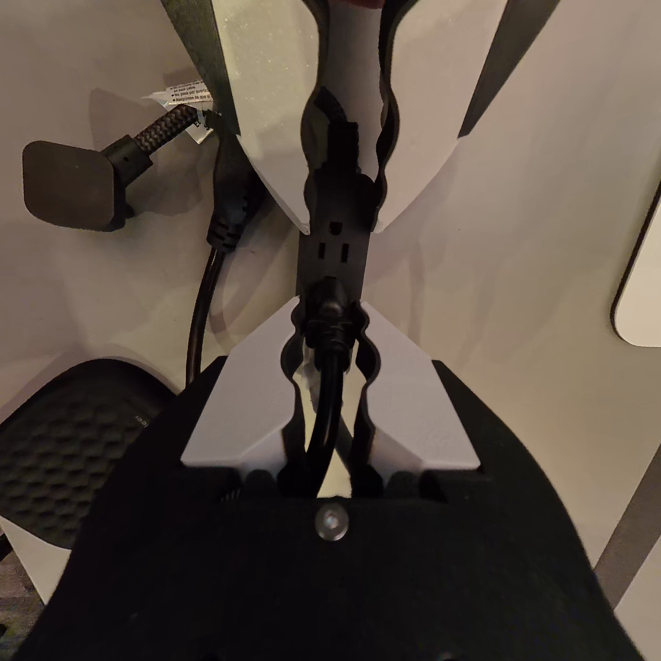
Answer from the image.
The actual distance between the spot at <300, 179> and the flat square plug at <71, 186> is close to one hundred four millimetres.
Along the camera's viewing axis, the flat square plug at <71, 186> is one hundred twenty-three millimetres out.
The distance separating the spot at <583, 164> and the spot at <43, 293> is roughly three hundred forty-three millimetres.
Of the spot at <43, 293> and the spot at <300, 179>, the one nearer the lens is the spot at <300, 179>.
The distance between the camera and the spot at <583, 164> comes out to one hundred sixty millimetres.
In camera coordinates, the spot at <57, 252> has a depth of one hundred seventy-four millimetres.
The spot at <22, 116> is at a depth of one hundred fifty millimetres.
